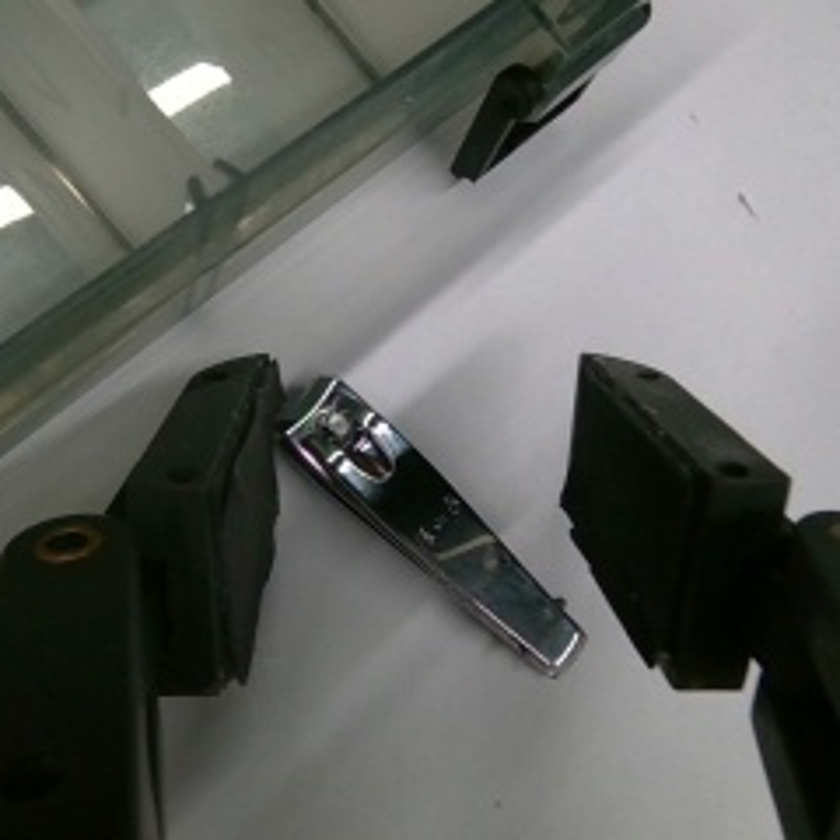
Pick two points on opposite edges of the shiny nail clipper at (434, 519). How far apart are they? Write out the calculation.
Real size ≈ 1.1 cm
Opposite edges: (404, 554), (457, 494)
Size in the image = √((457 − 404)² + (554 − 494)²) = 80 px
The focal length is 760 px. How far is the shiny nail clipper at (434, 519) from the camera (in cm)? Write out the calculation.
Distance from the camera = focal length × real size ÷ size in the image = 760 × 1.1 ÷ 80 = 10.5 cm
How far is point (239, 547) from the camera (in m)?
0.079
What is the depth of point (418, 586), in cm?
11.3
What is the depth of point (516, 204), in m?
0.127
